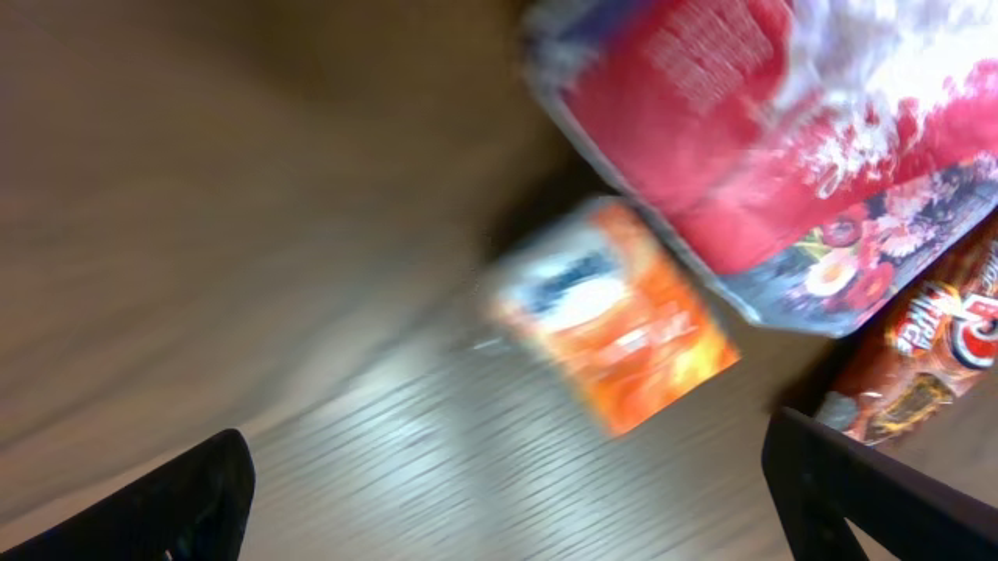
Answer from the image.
**In the direction the gripper is pointing, how far off is the orange pack @ <594, 296>? Tell me briefly.**
6.7cm ahead.

**If the end effector should aim straight at the orange pack @ <594, 296>, what in-plane move is needed? Tell me briefly.**
Approximately 3.0cm to the right and 0.2cm up.

